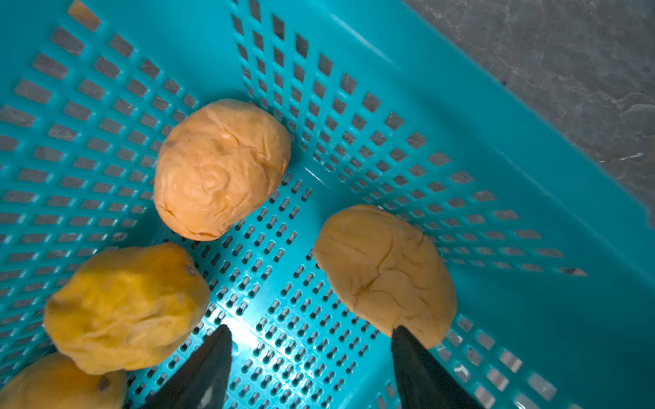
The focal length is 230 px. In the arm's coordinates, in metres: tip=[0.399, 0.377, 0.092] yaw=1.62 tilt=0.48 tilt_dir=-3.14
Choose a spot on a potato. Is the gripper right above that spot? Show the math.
Potato: at (386, 273)
Going straight down, the gripper lands at: (315, 282)
Gap right in the image: about 0.034 m
Gap up in the image: about 0.020 m
Image right, in the arm's axes = (cos(yaw), sin(yaw)) = (cos(1.62), sin(1.62)) = (-0.049, 0.999)
Image up, in the arm's axes = (-sin(yaw), cos(yaw)) = (-0.999, -0.049)
Move = gap right * image right + gap up * image up = 0.034 * (-0.049, 0.999) + 0.020 * (-0.999, -0.049) = (-0.022, 0.033) m
New position = tip + move = (0.399, 0.377) + (-0.022, 0.033) = (0.377, 0.410) m
Length of the move = sqrt((-0.022)^2 + 0.033^2) = 0.040 m
Lined up (within 0.02 m)? 0.040 >= 0.02, so no
